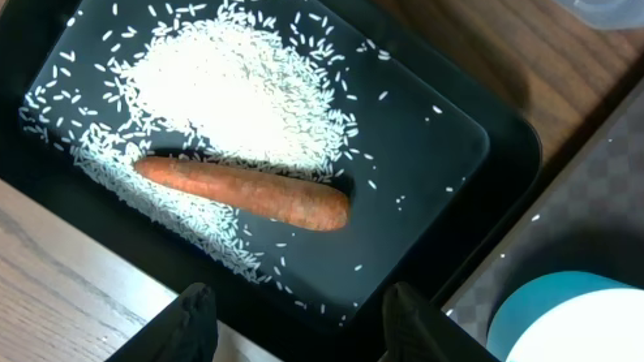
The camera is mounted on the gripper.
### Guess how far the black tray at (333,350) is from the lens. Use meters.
0.27

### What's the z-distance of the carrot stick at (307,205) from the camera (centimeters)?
24

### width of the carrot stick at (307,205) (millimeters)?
22

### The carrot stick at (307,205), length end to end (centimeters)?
13

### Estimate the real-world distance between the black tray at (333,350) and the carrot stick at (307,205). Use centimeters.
10

